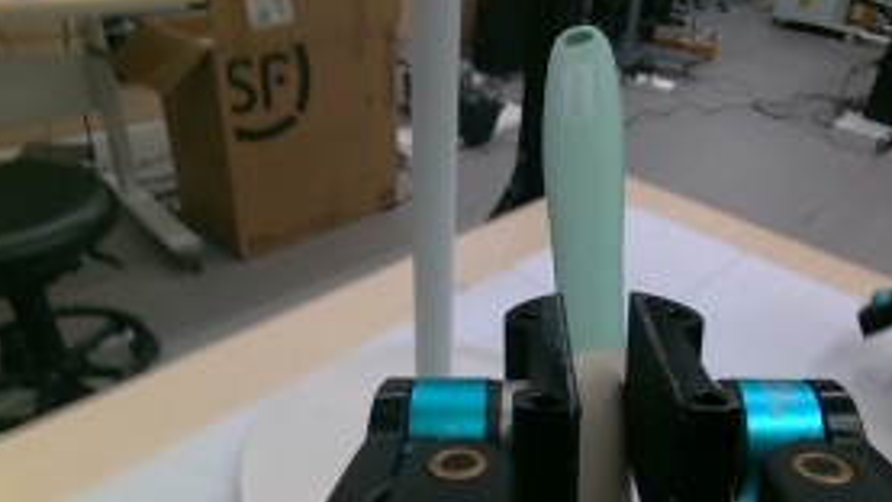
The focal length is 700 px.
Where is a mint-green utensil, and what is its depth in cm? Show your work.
Pixel: (581, 197)
Endpoints: (546, 190), (623, 189)
Span in the image = sqrt((623 - 546)^2 + (190 - 189)^2) = 77 px
Physical span ≈ 1.7 cm
Depth = focal length * physical span / span in the image = 700 * 1.7 / 77 = 15.5 cm
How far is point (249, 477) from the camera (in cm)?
37.1
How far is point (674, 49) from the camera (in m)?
3.954
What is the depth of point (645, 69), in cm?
363.8
